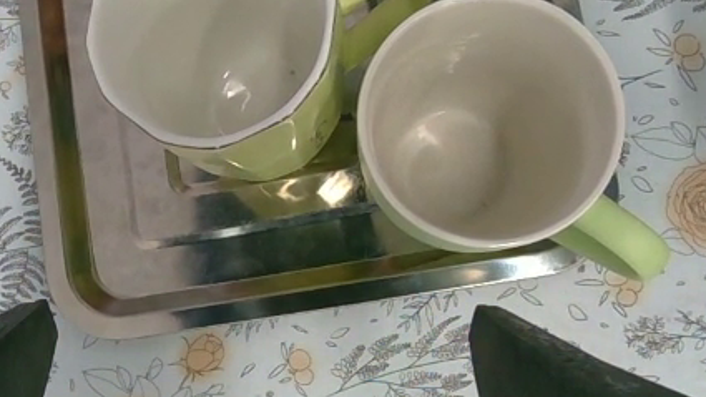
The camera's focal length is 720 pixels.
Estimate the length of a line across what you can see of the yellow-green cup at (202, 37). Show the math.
Actual size ≈ 8.3 cm
Edge pixels: (89, 33), (341, 43)
Apparent size = sqrt((341 - 89)^2 + (43 - 33)^2) = 252 px
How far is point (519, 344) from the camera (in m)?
0.121
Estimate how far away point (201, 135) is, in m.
0.327
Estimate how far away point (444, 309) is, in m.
0.317
